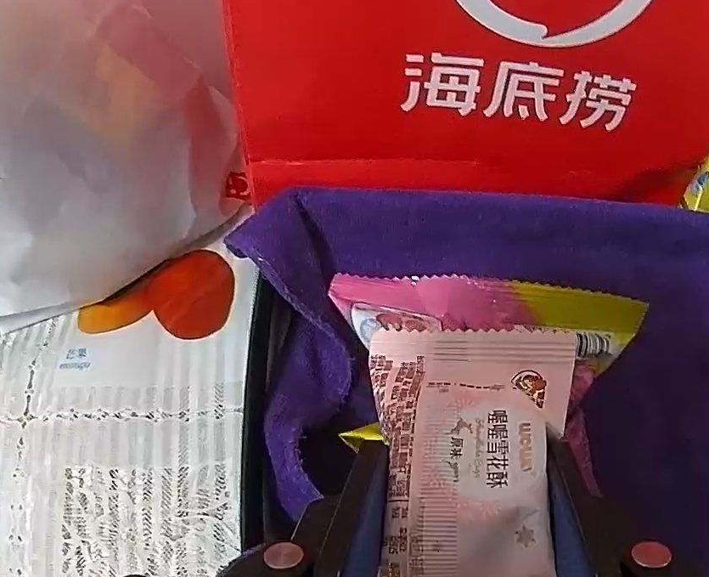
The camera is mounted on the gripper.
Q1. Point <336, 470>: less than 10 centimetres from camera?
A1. No.

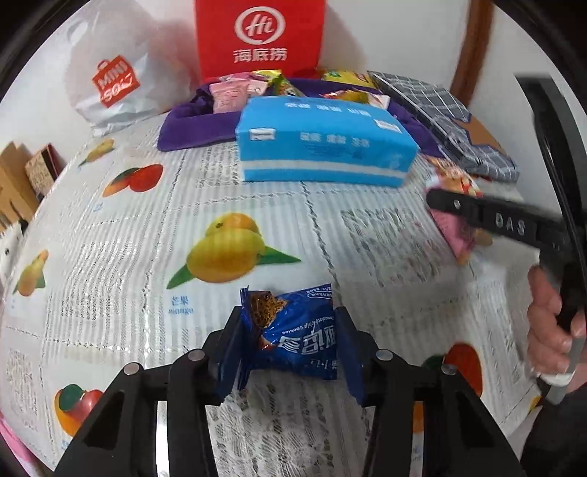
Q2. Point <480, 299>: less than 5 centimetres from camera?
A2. No.

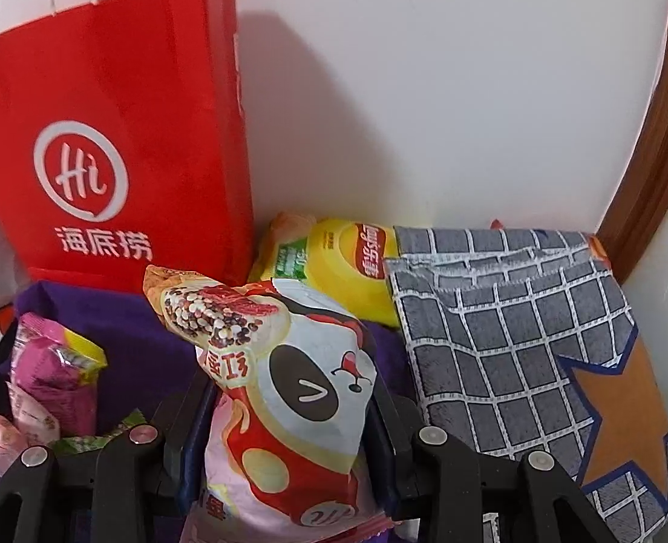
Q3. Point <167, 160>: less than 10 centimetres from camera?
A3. No.

